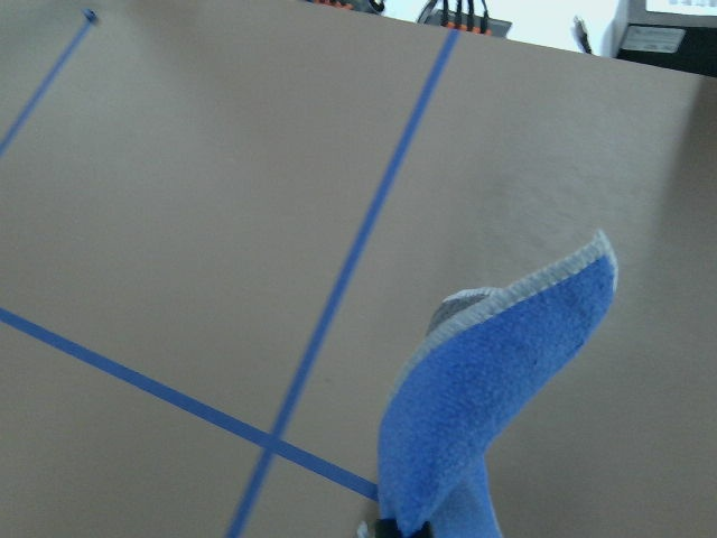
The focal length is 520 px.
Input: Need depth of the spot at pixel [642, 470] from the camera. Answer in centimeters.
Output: 33.0 centimetres
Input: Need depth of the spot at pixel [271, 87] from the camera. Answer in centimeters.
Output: 50.3 centimetres
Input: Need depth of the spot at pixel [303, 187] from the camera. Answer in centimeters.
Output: 45.4 centimetres
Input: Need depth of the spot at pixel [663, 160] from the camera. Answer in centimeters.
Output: 40.6 centimetres
